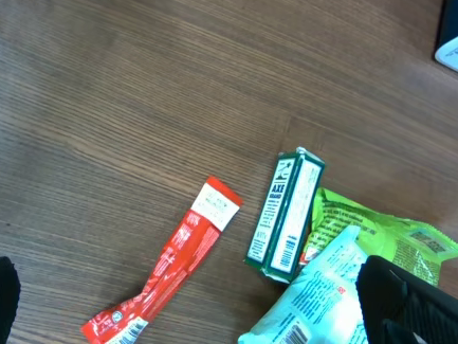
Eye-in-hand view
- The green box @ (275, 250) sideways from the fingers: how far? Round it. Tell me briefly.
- Best guess: 6 cm to the right.
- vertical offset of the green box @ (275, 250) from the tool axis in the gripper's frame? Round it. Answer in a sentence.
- You'd move 10 cm down.
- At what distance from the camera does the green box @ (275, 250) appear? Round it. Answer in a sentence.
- It's roughly 25 cm from the lens.
